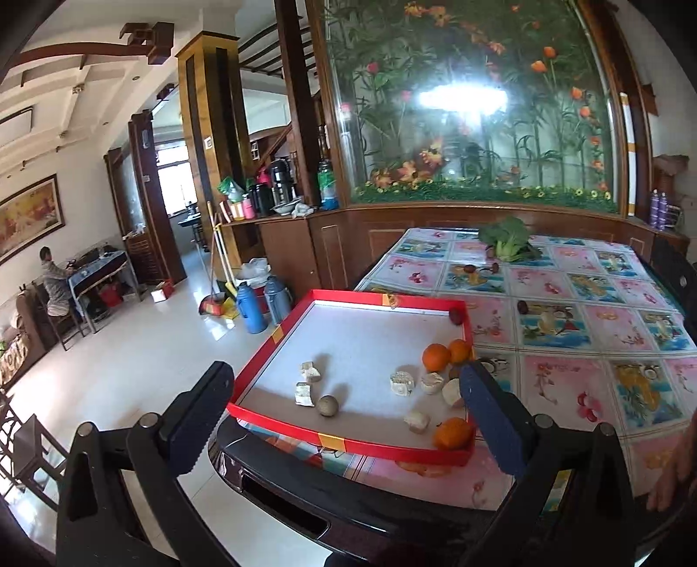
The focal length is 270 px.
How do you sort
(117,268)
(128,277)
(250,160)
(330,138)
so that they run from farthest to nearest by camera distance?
(128,277) > (117,268) > (250,160) > (330,138)

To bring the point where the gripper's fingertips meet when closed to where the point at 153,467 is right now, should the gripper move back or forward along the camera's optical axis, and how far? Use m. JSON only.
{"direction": "back", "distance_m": 0.088}

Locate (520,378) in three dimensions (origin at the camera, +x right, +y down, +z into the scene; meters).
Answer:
(0.212, 0.110, 0.262)

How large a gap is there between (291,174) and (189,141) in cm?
104.8

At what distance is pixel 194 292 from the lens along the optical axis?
2.74 m

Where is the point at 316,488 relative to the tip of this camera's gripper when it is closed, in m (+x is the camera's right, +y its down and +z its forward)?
(-0.026, 0.145, 0.060)

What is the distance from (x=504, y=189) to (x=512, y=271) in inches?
40.44

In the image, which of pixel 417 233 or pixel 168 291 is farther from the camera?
pixel 168 291

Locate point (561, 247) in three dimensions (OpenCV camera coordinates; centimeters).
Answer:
(59.0, -10.9, 55.2)

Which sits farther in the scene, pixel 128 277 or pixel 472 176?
pixel 128 277

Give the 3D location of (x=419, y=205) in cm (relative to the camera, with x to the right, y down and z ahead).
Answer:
(40.9, -45.6, 140.2)

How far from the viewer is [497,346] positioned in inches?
12.75

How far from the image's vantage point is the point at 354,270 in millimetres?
1782

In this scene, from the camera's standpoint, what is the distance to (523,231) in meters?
0.52

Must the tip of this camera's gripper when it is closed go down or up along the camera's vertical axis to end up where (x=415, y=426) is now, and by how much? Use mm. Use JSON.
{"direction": "down", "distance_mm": 97}

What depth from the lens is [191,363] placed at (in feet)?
5.16

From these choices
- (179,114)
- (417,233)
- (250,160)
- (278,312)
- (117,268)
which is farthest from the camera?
(179,114)

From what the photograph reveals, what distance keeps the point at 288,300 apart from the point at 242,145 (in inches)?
54.88

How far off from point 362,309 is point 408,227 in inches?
45.66

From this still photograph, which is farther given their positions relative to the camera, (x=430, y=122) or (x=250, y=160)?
(x=250, y=160)

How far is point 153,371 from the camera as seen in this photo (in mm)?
1500

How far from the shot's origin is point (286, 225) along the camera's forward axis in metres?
1.64

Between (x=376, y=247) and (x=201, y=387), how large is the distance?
1.61 meters

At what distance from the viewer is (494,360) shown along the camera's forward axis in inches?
11.86

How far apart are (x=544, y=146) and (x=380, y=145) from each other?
982mm

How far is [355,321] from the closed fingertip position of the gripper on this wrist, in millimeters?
286

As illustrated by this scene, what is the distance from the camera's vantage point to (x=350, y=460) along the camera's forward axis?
218mm
